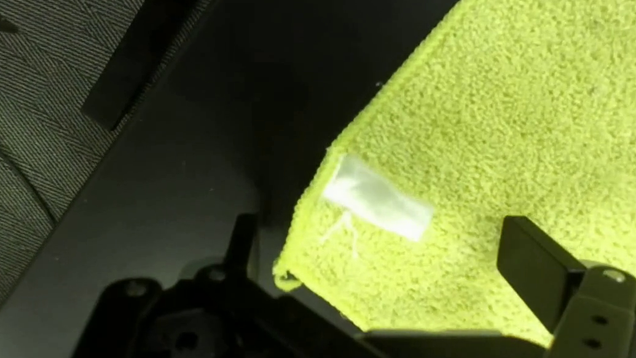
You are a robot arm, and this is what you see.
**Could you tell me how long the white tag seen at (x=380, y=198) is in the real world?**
3.9 cm

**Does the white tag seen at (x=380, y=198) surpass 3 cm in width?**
No

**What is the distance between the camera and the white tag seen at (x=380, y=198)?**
16.2 cm

